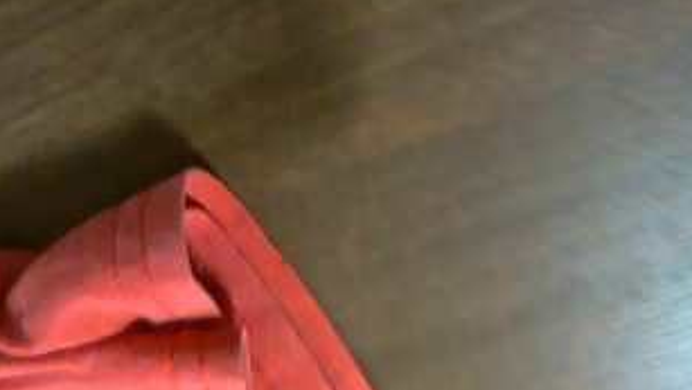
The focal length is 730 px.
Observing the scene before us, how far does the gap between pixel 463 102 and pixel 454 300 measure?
0.141 feet

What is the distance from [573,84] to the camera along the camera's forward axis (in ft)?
0.46

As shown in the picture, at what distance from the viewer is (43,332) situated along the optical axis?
0.15 metres

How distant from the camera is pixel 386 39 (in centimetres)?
14.0

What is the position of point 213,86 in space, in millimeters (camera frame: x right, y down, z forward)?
(-27, -21, 145)

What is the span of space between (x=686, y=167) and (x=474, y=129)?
4.0 centimetres

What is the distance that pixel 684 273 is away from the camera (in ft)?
0.50

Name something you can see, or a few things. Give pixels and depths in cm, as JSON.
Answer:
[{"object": "T-shirt", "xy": [100, 348], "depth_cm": 15.5}]

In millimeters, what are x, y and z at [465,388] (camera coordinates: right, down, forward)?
(26, 44, 166)

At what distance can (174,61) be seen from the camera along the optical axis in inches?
5.65

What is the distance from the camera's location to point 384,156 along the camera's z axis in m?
0.15

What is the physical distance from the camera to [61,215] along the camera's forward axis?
15.7 centimetres

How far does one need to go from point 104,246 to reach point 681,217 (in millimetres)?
113

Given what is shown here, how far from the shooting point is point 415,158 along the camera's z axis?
147 millimetres

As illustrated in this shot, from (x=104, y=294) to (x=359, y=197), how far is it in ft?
0.18
